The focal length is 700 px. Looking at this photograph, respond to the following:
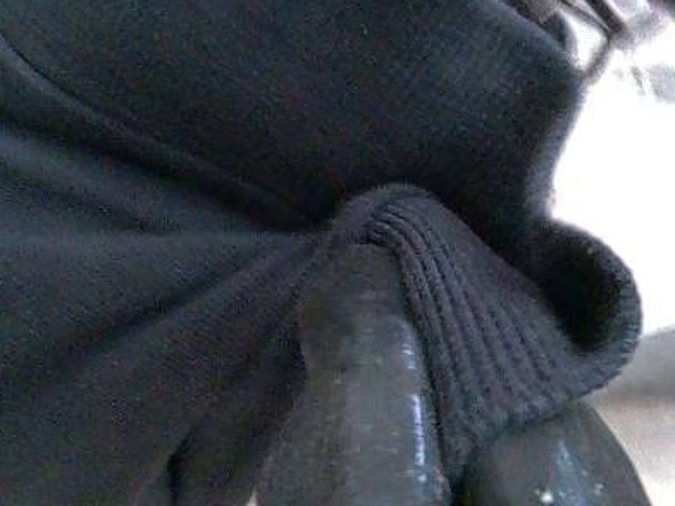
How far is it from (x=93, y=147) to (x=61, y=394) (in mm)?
35

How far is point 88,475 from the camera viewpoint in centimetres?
10.7

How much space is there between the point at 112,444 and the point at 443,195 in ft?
0.198

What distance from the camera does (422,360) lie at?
6.2cm

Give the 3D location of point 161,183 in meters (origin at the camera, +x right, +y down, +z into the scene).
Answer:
(-0.025, -0.010, 0.102)

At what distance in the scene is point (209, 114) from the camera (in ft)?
0.309

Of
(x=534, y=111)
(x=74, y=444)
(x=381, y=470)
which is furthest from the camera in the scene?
(x=74, y=444)

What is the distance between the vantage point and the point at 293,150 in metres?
0.094

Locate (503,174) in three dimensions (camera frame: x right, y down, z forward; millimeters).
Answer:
(20, -9, 81)

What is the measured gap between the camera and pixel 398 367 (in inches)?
2.36

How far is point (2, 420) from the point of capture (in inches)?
3.79

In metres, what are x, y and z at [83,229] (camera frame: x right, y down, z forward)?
(-0.035, -0.003, 0.099)

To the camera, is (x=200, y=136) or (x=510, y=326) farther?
(x=200, y=136)

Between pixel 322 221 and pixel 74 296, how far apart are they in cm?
3.5

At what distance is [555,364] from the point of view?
2.38 inches

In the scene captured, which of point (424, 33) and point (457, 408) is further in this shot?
point (424, 33)

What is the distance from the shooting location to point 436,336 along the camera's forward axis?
0.063 m

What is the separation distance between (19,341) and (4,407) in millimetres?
11

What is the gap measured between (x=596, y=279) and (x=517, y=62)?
2.6 centimetres

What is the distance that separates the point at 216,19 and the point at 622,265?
57 mm

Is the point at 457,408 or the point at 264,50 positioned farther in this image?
the point at 264,50

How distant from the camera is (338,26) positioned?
8.5 centimetres

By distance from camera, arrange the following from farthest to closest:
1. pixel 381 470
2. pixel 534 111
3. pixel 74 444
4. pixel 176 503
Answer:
pixel 176 503, pixel 74 444, pixel 534 111, pixel 381 470
